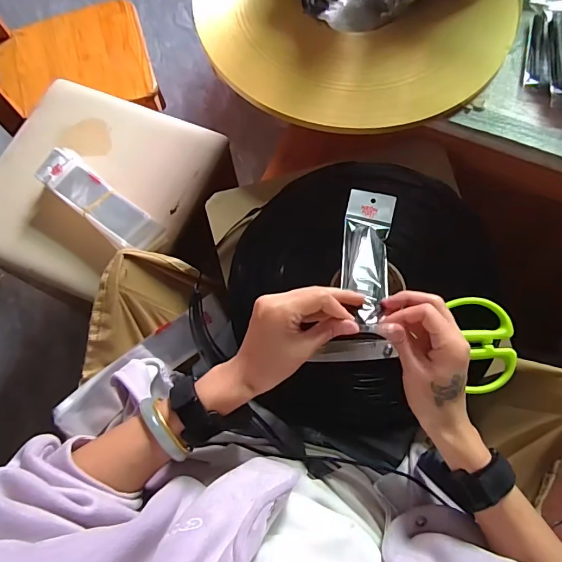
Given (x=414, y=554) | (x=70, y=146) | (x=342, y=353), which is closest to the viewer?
(x=414, y=554)

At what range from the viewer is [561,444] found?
1.333 feet

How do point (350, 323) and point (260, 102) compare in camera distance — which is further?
point (260, 102)

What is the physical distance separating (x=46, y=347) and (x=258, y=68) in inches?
31.99

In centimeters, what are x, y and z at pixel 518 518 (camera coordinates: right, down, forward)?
(19.1, 19.1, 31.5)

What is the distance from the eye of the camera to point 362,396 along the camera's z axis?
42.5cm

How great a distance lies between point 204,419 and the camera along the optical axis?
0.35 meters

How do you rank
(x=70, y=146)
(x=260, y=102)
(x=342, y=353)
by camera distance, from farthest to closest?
(x=70, y=146), (x=260, y=102), (x=342, y=353)

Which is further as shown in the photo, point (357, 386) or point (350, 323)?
point (357, 386)

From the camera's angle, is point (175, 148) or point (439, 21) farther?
point (175, 148)

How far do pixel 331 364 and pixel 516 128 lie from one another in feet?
1.08

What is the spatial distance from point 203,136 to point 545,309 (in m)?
0.64

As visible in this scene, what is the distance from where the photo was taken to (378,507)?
383mm

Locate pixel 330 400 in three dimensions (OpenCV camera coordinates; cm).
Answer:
(5.2, 12.5, 42.6)

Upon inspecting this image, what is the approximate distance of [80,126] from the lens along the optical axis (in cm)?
71.8

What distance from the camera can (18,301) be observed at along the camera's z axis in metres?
1.00

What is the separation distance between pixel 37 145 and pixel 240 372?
1.869 feet

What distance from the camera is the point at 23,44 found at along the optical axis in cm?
91.0

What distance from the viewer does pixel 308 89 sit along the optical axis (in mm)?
470

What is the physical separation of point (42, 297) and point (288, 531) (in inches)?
34.06

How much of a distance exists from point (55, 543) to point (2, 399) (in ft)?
2.85

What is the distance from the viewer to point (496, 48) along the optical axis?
1.573 feet

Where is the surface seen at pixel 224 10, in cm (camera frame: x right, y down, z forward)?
(-6.6, -32.2, 51.9)
